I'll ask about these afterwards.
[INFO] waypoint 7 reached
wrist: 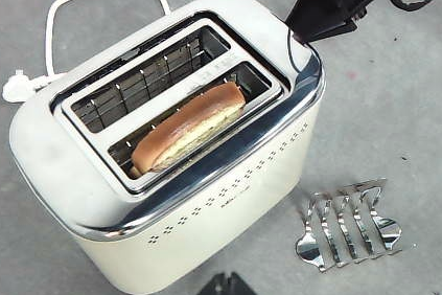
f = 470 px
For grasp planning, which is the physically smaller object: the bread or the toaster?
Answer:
bread
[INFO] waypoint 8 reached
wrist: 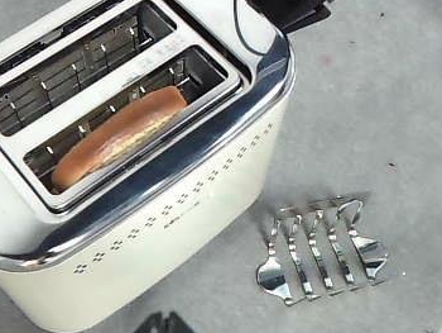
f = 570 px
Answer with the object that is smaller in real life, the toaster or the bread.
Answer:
bread
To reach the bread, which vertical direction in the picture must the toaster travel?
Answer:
up
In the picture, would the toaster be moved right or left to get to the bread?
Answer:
right
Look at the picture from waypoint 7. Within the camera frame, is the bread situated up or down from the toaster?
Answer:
up
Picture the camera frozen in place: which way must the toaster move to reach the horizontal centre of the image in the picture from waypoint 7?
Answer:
right
